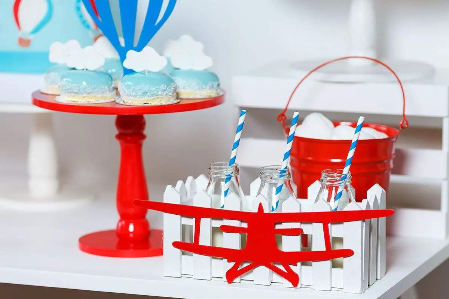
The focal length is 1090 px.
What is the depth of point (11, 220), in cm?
184.7
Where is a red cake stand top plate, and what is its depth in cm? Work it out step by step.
Location: (124, 108)
Endpoints: (33, 104), (222, 103)
Apparent size = sqrt((222 - 33)**2 + (104 - 103)**2) = 189 px
Actual size ~ 26.8 cm
Distance = focal length * actual size / apparent size = 1090 * 26.8 / 189 = 154.6 cm
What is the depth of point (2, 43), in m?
2.082
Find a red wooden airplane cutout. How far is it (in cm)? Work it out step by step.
Location: (263, 236)
Endpoints: (134, 202), (390, 214)
Apparent size = sqrt((390 - 134)**2 + (214 - 202)**2) = 256 px
Actual size ~ 34.1 cm
Distance = focal length * actual size / apparent size = 1090 * 34.1 / 256 = 145.2 cm
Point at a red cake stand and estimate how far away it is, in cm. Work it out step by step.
Location: (128, 174)
Endpoints: (125, 256), (127, 106)
Apparent size = sqrt((127 - 125)**2 + (256 - 106)**2) = 150 px
Actual size ~ 22.8 cm
Distance = focal length * actual size / apparent size = 1090 * 22.8 / 150 = 165.7 cm
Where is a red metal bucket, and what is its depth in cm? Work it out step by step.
Location: (338, 150)
Endpoints: (291, 161), (394, 143)
Apparent size = sqrt((394 - 291)**2 + (161 - 143)**2) = 105 px
Actual size ~ 15.4 cm
Distance = focal length * actual size / apparent size = 1090 * 15.4 / 105 = 159.9 cm
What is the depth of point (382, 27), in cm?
202.6
